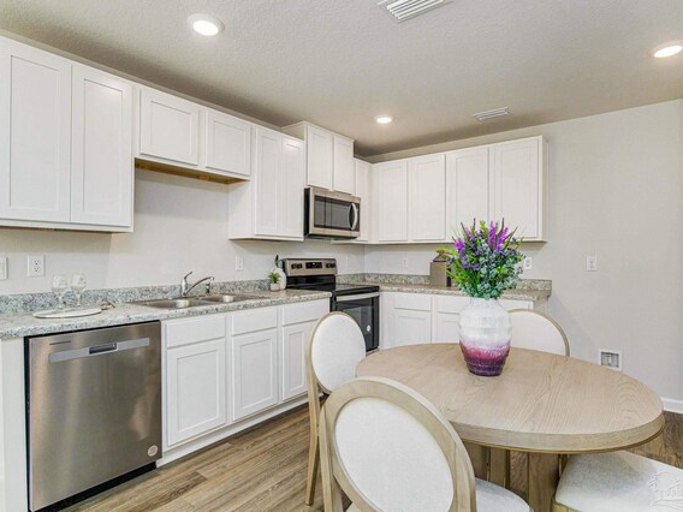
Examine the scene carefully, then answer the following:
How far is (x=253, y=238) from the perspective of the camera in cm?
311

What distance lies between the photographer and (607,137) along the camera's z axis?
132 inches

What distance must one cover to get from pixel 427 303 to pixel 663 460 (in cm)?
184

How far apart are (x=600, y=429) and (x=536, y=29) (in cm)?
199

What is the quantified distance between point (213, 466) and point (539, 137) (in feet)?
11.4

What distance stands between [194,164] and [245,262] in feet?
3.34

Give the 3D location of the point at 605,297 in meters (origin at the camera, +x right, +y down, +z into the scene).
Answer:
(2.21, 0.35, 3.33)

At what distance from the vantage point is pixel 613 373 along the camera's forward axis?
1.58 metres

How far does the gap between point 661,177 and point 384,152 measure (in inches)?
102

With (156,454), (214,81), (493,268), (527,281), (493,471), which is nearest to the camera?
(493,268)

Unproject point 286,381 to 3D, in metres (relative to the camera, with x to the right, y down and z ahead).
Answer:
(-0.41, 0.95, 2.93)

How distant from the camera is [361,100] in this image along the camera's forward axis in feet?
9.96

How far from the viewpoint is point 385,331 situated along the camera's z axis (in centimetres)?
385

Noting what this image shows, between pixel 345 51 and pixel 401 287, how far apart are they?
86.1 inches

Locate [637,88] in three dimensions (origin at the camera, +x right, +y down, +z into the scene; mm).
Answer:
(2123, -1202, 2860)

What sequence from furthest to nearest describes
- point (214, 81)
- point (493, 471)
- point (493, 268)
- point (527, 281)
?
point (527, 281), point (214, 81), point (493, 471), point (493, 268)

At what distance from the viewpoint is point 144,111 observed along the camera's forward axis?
234 cm

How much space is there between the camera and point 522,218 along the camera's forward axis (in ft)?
11.3

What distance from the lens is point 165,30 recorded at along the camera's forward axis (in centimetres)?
207

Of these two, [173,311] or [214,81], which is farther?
[214,81]

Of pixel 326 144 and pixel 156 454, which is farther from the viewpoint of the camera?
pixel 326 144

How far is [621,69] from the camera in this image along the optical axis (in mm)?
2560

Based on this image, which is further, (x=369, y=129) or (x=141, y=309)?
(x=369, y=129)
